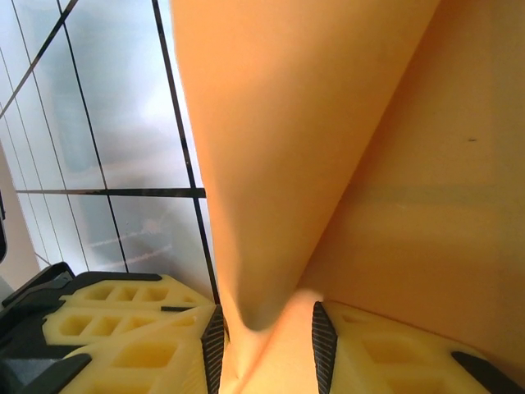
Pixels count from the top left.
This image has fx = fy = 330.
**Which direction and how far sideways to align the fingertips with the paper at (x=328, y=123)? [centimeters] Just the number. Use signs: + is right.**
1.2

**In image space from the wrist cam, does the gripper go up or down toward the paper at (x=328, y=123)?**
up

